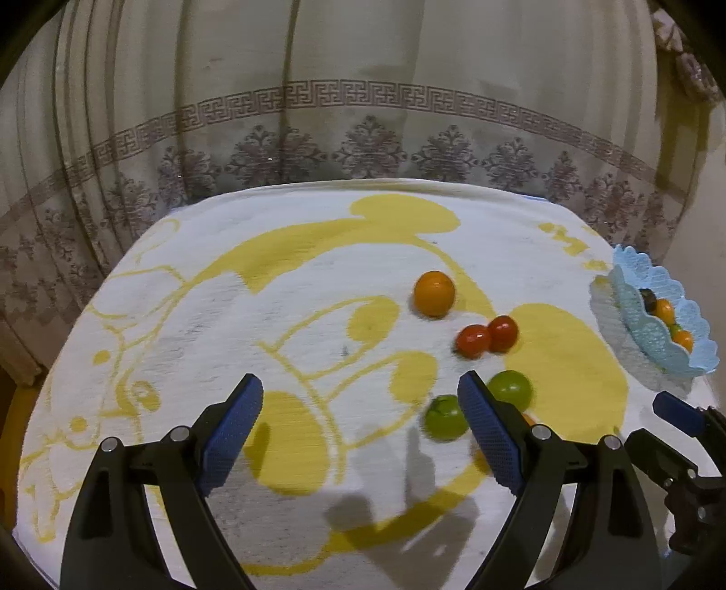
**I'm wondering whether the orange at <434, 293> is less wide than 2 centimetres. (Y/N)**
N

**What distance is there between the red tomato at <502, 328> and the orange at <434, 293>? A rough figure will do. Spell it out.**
six centimetres

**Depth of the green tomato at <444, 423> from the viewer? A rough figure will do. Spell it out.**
fifteen centimetres

